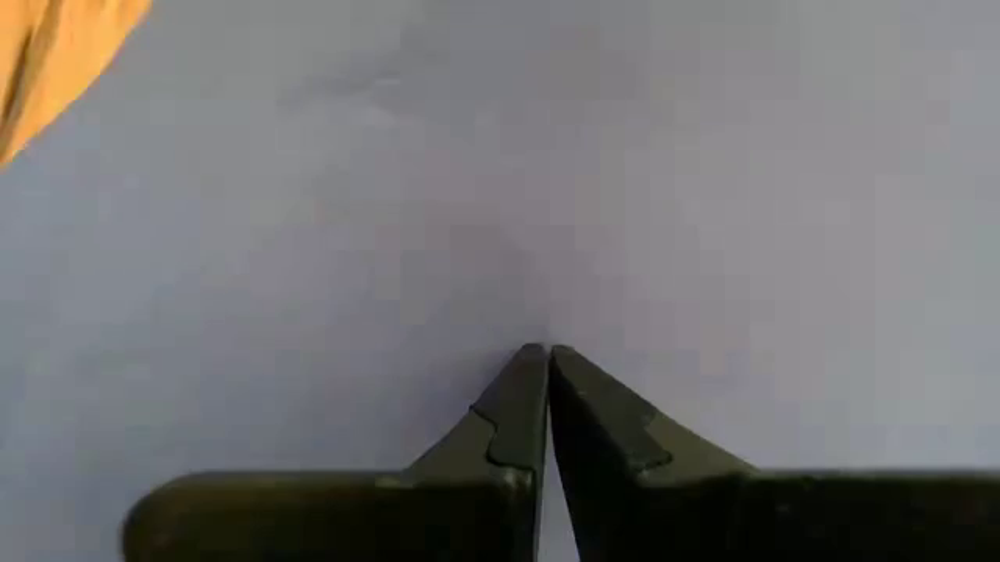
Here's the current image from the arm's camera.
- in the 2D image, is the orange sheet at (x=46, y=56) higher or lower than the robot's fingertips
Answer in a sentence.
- The orange sheet at (x=46, y=56) is higher in the 2D image.
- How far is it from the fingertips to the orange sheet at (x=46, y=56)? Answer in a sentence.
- The gap from the gripper tips to the orange sheet at (x=46, y=56) is around 11.1 centimetres.
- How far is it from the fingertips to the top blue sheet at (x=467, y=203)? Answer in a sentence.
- The gap from the gripper tips to the top blue sheet at (x=467, y=203) is around 4.0 centimetres.
